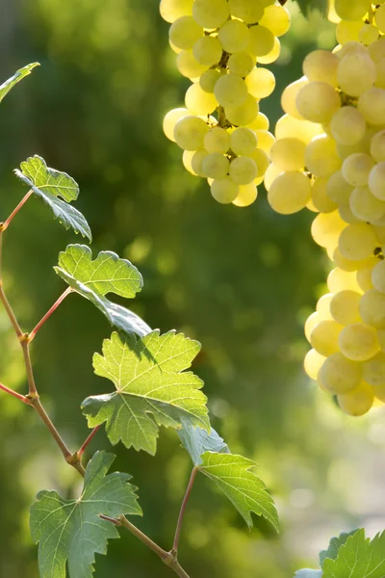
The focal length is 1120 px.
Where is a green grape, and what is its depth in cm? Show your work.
Pixel: (318, 101)
Opposite edges: (295, 100), (340, 103)
Size in the image = sqrt((340 - 295)^2 + (103 - 100)^2) = 45 px
Real size ≈ 1.7 cm
Distance = focal length * real size / size in the image = 1120 * 1.7 / 45 = 42.3 cm
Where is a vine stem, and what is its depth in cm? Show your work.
Pixel: (183, 511)
Opposite edges: (173, 555), (194, 465)
Size in the image = sqrt((194 - 173)^2 + (555 - 465)^2) = 92 px
Real size ≈ 4.6 cm
Distance = focal length * real size / size in the image = 1120 * 4.6 / 92 = 56.0 cm
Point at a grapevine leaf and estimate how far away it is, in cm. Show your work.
Pixel: (146, 388)
Opposite edges: (107, 433), (189, 339)
Size in the image = sqrt((189 - 107)^2 + (433 - 339)^2) = 125 px
Real size ≈ 6.1 cm
Distance = focal length * real size / size in the image = 1120 * 6.1 / 125 = 54.7 cm
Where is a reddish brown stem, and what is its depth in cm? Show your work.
Pixel: (49, 313)
Opposite edges: (28, 340), (70, 287)
Size in the image = sqrt((70 - 28)^2 + (340 - 287)^2) = 68 px
Real size ≈ 3.3 cm
Distance = focal length * real size / size in the image = 1120 * 3.3 / 68 = 54.4 cm
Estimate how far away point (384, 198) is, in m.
0.425
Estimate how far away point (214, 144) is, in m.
0.492
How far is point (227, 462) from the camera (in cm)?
57.7
